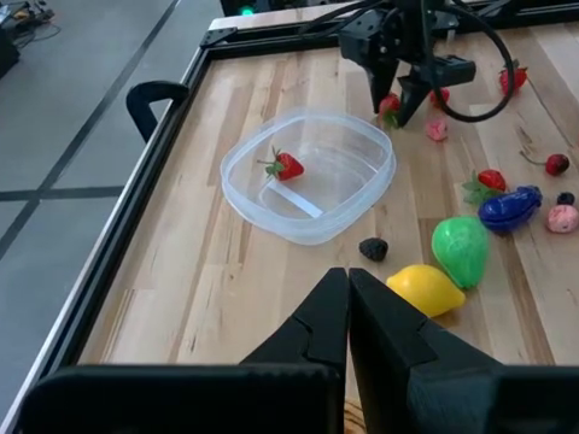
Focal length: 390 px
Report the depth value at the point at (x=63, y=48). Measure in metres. Around 3.592 m.
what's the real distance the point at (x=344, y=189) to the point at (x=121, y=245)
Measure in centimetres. Roughly 26.4 cm in a straight line.
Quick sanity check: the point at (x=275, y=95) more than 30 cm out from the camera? Yes
